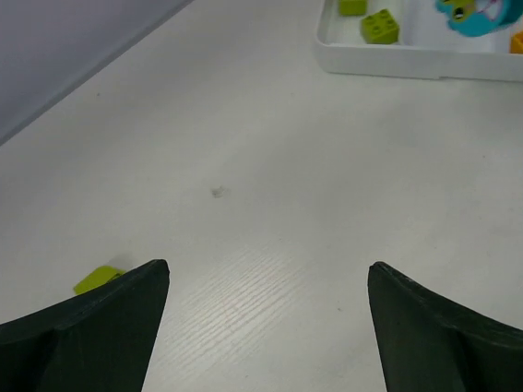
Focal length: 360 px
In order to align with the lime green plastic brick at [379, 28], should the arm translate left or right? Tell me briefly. Right, that's it.
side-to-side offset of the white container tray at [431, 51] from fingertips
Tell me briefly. I'd say 15.2 cm to the right.
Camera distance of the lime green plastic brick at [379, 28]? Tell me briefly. Close to 38.5 cm.
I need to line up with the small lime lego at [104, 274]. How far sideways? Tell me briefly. 16.7 cm to the left, more or less.
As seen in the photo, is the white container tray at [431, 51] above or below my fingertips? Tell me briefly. The white container tray at [431, 51] appears above the fingertips in the photo.
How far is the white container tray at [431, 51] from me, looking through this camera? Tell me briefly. Around 34.7 cm.
